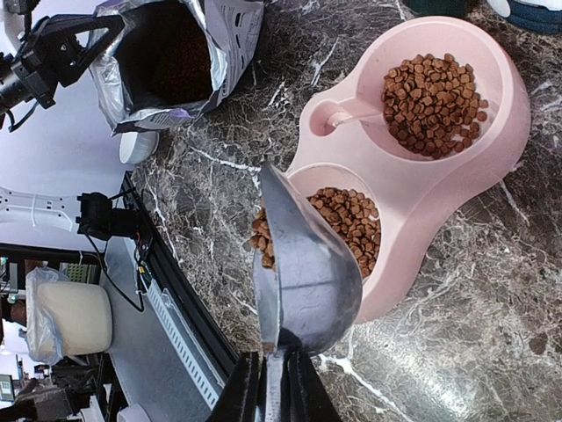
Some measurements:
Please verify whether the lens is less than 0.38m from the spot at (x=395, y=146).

Yes.

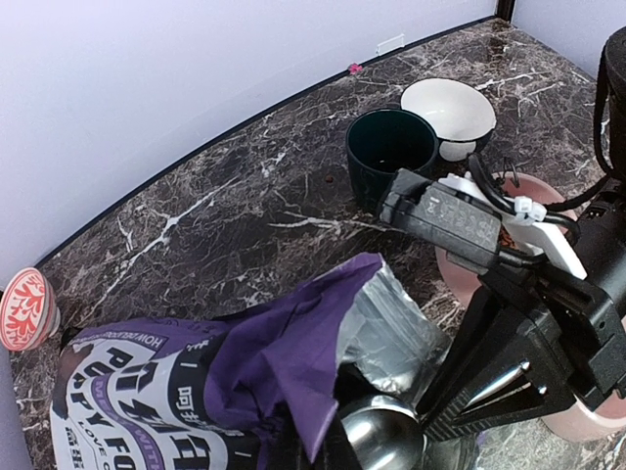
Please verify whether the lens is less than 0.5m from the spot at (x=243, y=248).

Yes.

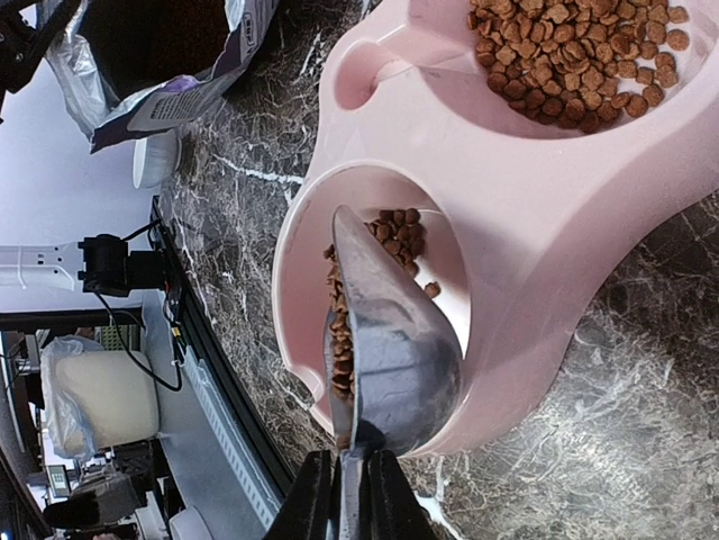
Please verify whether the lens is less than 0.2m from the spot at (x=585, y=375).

Yes.

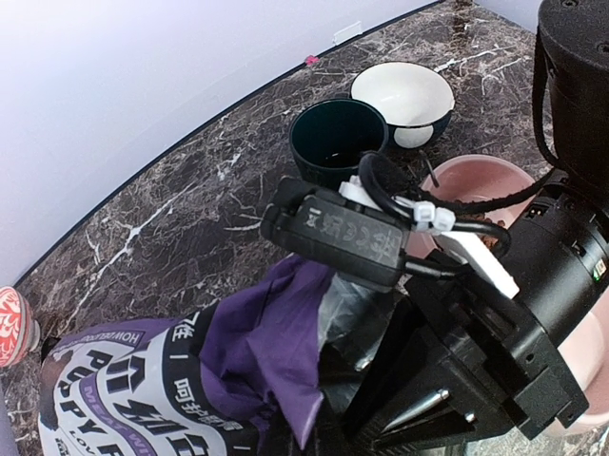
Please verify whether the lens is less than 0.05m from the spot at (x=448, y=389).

No.

